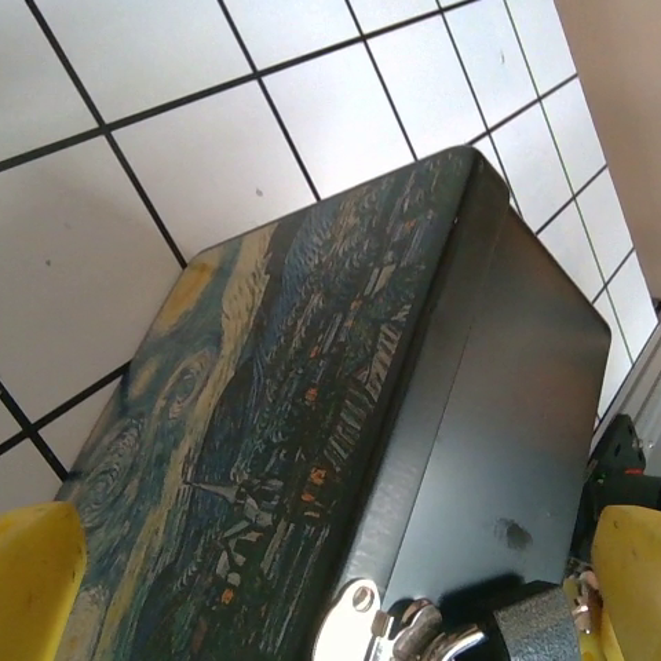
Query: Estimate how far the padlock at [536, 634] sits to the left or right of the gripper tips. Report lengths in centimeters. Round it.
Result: right by 5 centimeters
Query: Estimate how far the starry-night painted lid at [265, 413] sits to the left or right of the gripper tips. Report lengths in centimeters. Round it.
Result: left by 2 centimeters
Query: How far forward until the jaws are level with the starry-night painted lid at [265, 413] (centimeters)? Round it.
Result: 5 centimeters
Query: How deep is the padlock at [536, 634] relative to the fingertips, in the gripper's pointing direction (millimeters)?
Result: 14 millimeters
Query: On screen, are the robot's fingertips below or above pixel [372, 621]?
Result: above
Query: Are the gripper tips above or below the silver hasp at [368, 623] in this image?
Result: above
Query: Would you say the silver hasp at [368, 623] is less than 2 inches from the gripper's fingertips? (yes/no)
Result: yes
